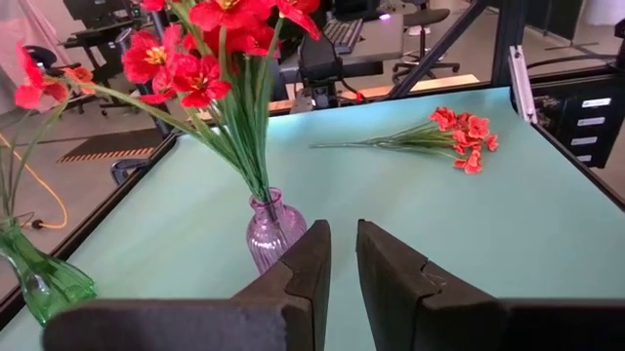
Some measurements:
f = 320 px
Measured from the camera, the point at (110, 222) is 52 cm away.
The point at (538, 204) sits 39 cm from the camera.
From the lens, the point at (26, 215) is about 227 cm away.
